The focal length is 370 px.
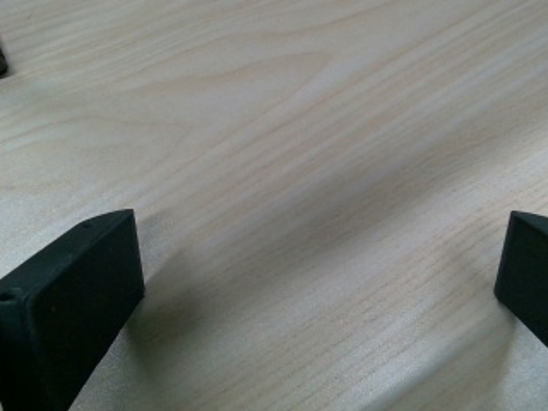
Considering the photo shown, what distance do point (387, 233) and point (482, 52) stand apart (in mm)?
124

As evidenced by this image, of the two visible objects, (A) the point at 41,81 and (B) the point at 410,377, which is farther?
(A) the point at 41,81

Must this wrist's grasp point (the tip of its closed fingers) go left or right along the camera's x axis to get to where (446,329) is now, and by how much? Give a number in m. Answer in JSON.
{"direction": "right", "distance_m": 0.049}

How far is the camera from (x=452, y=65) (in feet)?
0.622

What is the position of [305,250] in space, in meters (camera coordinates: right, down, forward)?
(0.012, 0.017, 0.143)

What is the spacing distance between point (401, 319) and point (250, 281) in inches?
2.24

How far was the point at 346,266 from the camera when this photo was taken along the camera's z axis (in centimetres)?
14.1

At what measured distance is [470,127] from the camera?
0.557 feet

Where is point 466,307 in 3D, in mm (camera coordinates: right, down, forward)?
(71, 38, 134)

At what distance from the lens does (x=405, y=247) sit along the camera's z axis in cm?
14.5

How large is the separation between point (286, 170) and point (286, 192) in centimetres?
1.1

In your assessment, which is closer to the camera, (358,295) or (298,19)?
(358,295)

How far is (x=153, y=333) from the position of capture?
0.132m

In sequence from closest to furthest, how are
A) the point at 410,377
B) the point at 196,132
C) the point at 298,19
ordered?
the point at 410,377 < the point at 196,132 < the point at 298,19

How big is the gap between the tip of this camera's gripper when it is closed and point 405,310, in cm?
5.2

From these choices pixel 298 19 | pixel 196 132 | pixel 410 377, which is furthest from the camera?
pixel 298 19

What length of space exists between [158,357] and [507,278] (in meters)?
0.111

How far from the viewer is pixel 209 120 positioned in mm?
173

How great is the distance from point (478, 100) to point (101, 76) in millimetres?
186

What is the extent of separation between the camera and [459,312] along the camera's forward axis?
0.439ft

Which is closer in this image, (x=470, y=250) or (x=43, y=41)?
(x=470, y=250)

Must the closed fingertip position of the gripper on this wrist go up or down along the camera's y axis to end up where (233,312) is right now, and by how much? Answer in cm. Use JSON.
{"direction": "down", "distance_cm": 3.1}

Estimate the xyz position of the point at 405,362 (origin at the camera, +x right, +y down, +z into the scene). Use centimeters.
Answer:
(4.6, 5.5, 12.8)

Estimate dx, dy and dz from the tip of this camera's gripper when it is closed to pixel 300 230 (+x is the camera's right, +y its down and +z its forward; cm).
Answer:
(-0.3, 0.2, 3.4)

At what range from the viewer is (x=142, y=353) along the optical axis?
12.8cm

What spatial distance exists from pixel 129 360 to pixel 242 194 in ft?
0.237

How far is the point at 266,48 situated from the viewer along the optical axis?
0.197 metres
